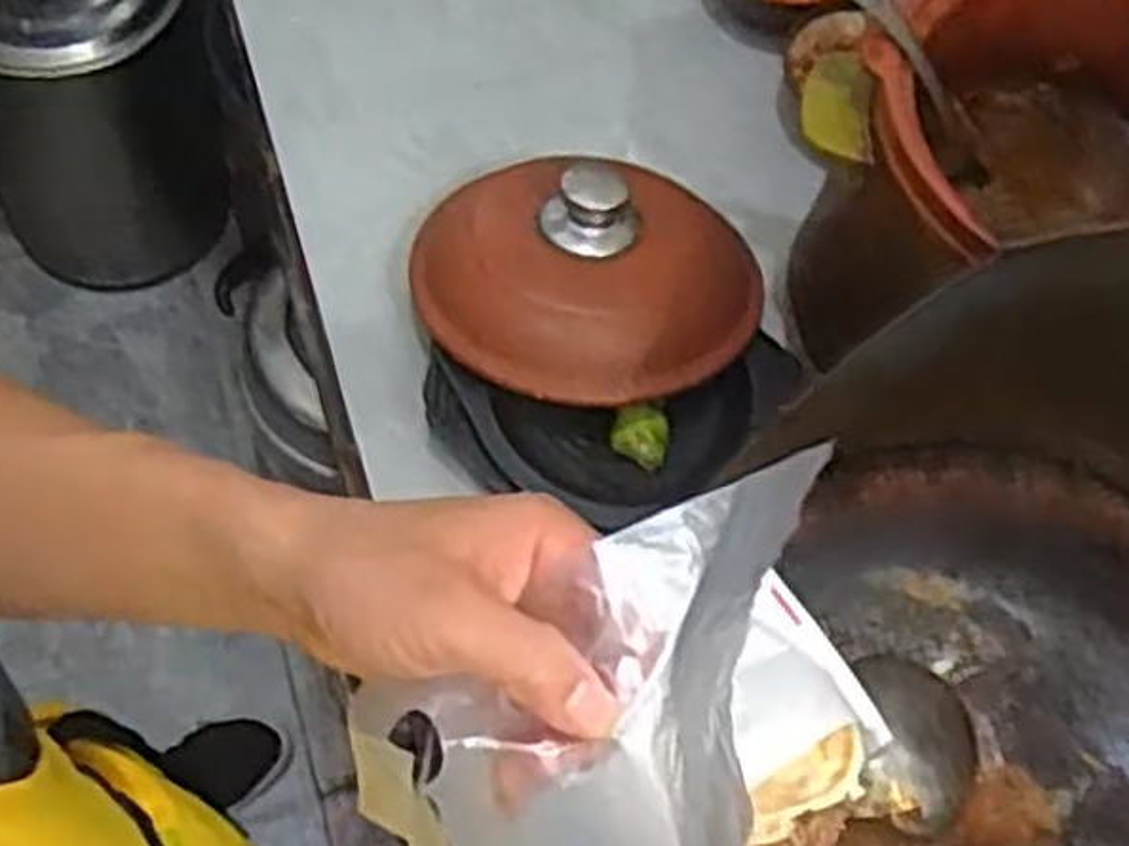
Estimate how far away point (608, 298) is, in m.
0.738
